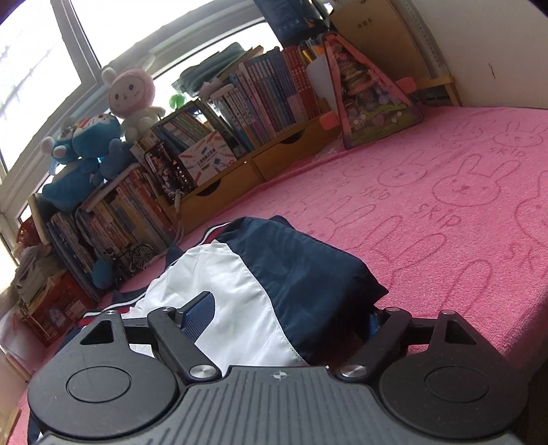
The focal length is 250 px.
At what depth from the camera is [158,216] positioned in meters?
0.622

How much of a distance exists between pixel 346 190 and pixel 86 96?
2.786ft

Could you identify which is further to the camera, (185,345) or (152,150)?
(152,150)

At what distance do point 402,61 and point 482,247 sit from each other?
50.9cm

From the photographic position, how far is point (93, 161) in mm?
552

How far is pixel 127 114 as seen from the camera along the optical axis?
1.923 ft

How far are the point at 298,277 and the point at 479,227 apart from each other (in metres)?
0.134

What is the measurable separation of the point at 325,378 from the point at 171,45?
909 millimetres

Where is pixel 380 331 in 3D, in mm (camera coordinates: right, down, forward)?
(33, 32, 76)

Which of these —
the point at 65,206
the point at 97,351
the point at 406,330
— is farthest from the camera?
the point at 65,206

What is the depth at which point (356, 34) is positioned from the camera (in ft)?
1.497

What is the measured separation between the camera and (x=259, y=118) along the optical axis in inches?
23.47

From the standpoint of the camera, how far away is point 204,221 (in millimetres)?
613

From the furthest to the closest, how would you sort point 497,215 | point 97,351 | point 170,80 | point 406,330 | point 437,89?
1. point 170,80
2. point 437,89
3. point 497,215
4. point 406,330
5. point 97,351

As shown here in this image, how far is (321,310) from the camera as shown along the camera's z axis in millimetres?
125

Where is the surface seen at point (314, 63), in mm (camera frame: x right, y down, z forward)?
(83, -414, 512)

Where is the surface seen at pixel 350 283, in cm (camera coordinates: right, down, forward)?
(3.5, 2.3, 12.2)

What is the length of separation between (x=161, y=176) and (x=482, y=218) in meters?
0.657

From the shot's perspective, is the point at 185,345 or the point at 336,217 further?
the point at 336,217

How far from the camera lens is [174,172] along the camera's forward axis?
1.983 feet

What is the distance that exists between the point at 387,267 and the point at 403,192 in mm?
113

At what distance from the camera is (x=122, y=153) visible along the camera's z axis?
0.578 metres
